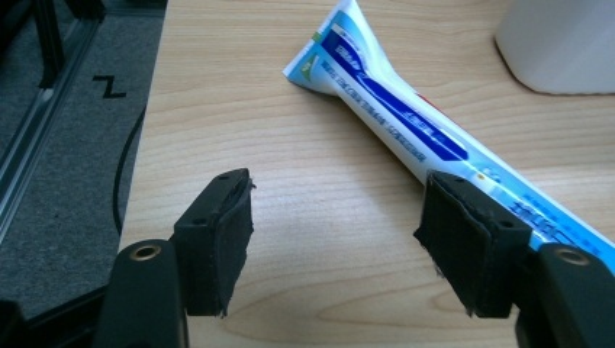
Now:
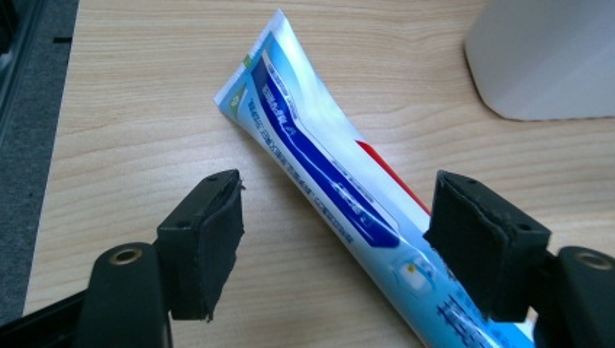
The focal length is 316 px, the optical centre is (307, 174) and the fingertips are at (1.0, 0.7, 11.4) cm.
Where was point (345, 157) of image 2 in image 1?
[409, 100]
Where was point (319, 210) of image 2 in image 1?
[391, 139]
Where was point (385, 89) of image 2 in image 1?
[429, 69]
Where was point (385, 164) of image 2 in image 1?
[442, 111]
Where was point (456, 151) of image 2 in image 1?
[497, 117]
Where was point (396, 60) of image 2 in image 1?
[436, 48]
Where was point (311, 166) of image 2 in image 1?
[383, 102]
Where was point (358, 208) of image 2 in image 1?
[429, 130]
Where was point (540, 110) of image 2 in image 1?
[567, 84]
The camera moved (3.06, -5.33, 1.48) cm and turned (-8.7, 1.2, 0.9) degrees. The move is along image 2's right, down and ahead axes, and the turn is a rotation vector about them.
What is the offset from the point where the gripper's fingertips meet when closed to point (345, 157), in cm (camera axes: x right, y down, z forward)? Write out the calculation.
Same point in image 1: (409, 100)
Lens distortion: small
Without the rotation = (409, 100) rotated by (8.7, -1.2, -0.9) degrees = (405, 46)
Disparity in y = 46 - 157 = -111 px
Pixels from centre = 46 - 174 = -128 px
Depth = (focal length * move down - pixels from centre * move ahead) / disparity = (316 * (-5.33) - (-128) * 1.48) / (-111) = (-1684.28 - (-189.44)) / (-111) = -1494.84 / (-111) = 13.5 cm
Right of the camera = (x - centre x) * depth / focal length = (345 - 307) * 13.5 / 316 = 1.6 cm
Down from the camera = (y - centre y) * depth / focal length = (157 - 174) * 13.5 / 316 = -0.7 cm
From the fingertips = (right, down, depth) - fingertips = (1.6, -0.7, 13.5) - (1.0, 0.7, 11.4) = (0.6, -1.4, 2.1) cm
Would closing now pinch that exact spot? no
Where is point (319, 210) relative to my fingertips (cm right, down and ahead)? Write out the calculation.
Same point in image 1: (391, 139)
Lens distortion: small
Without the rotation = (391, 139) rotated by (8.7, -1.2, -0.9) degrees = (385, 88)
Disparity in y = 88 - 210 = -122 px
Pixels from centre = 88 - 174 = -86 px
Depth = (focal length * move down - pixels from centre * move ahead) / disparity = (316 * (-5.33) - (-86) * 1.48) / (-122) = (-1684.28 - (-127.28)) / (-122) = -1557 / (-122) = 12.8 cm
Right of the camera = (x - centre x) * depth / focal length = (319 - 307) * 12.8 / 316 = 0.5 cm
Down from the camera = (y - centre y) * depth / focal length = (210 - 174) * 12.8 / 316 = 1.5 cm
From the fingertips = (right, down, depth) - fingertips = (0.5, 1.5, 12.8) - (1.0, 0.7, 11.4) = (-0.5, 0.8, 1.4) cm
Would closing now pinch that exact spot? maybe
